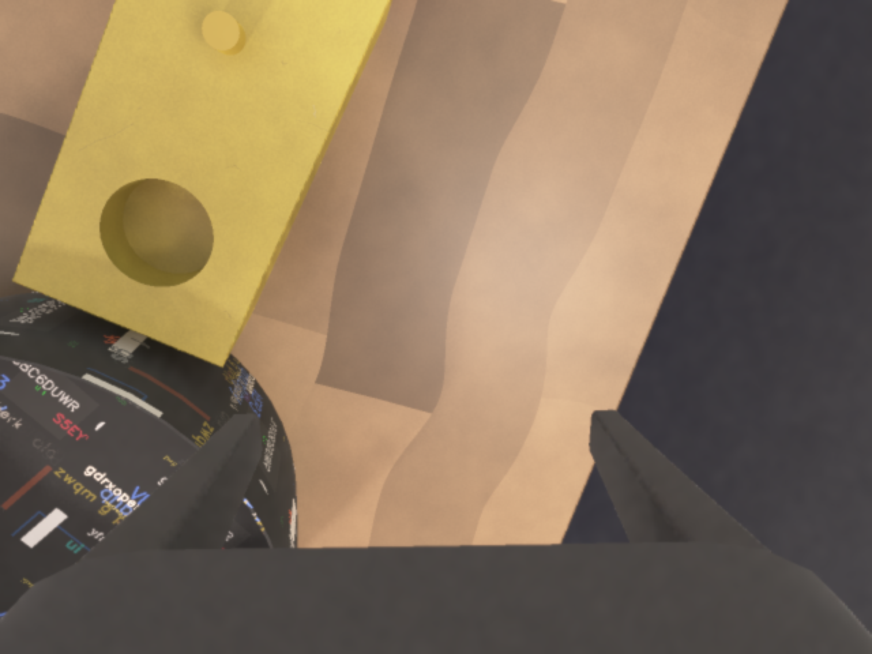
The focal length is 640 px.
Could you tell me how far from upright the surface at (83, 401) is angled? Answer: 90°
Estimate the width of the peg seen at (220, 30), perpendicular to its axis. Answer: 10 mm
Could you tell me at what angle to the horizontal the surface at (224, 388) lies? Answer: 87°
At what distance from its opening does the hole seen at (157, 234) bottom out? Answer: 22 mm
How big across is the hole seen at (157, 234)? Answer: 35 mm
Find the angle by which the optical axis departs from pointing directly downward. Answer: 18°
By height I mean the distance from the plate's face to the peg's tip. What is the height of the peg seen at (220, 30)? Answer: 12 mm
